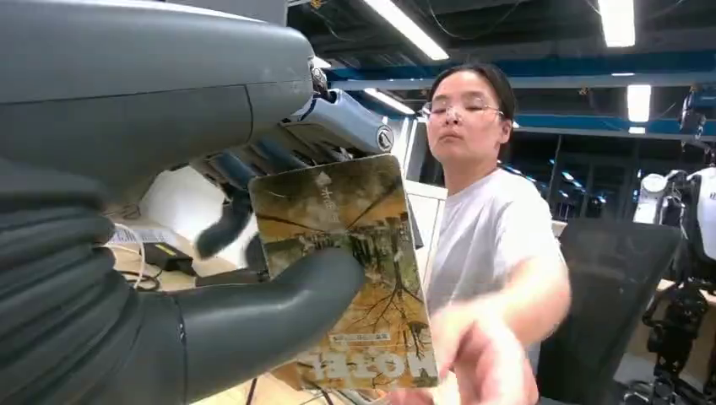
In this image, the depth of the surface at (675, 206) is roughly 5.0 feet.
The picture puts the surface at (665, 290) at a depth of 4.9 feet.
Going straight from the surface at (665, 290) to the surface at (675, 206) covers 1.2 feet.
